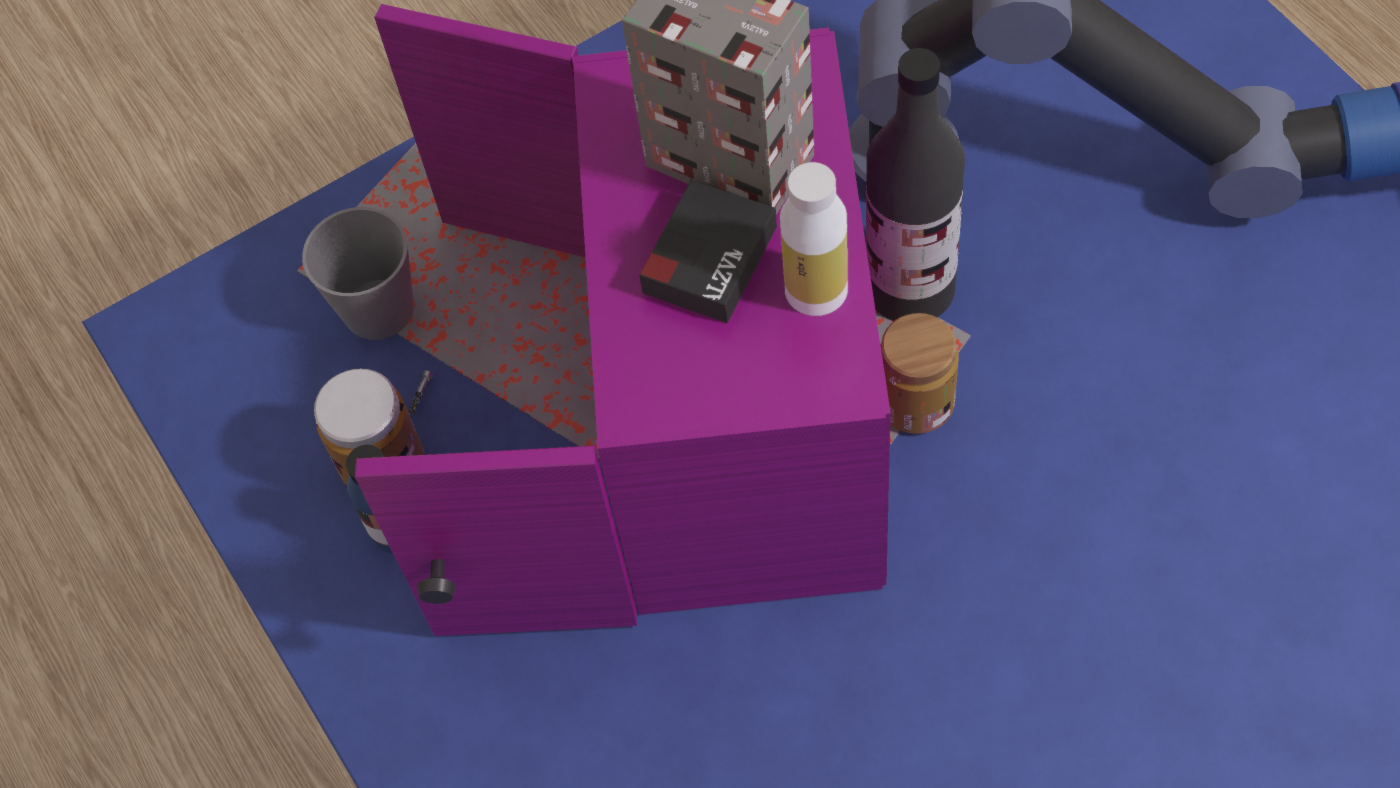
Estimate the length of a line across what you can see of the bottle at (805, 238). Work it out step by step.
Physical size ≈ 4.2 cm
Endpoints: (781, 239), (846, 238)
Apparent size = sqrt((846 - 781)^2 + (239 - 238)^2) = 65 px
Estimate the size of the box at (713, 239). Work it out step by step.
Physical size ≈ 9.0 cm
Endpoints: (679, 306), (736, 195)
Apparent size = sqrt((736 - 679)^2 + (306 - 195)^2) = 125 px
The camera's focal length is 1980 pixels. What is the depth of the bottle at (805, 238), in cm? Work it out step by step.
Depth = focal length * physical size / apparent size = 1980 * 4.2 / 65 = 127.9 cm
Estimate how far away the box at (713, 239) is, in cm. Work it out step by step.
Depth = focal length * physical size / apparent size = 1980 * 9.0 / 125 = 142.6 cm
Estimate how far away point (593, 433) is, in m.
1.643
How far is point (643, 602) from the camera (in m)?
1.541
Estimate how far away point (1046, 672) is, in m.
1.516
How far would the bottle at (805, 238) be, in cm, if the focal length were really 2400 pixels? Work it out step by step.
Depth = focal length * physical size / apparent size = 2400 * 4.2 / 65 = 155.1 cm
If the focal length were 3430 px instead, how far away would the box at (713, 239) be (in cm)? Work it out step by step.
Depth = focal length * physical size / apparent size = 3430 * 9.0 / 125 = 247.0 cm
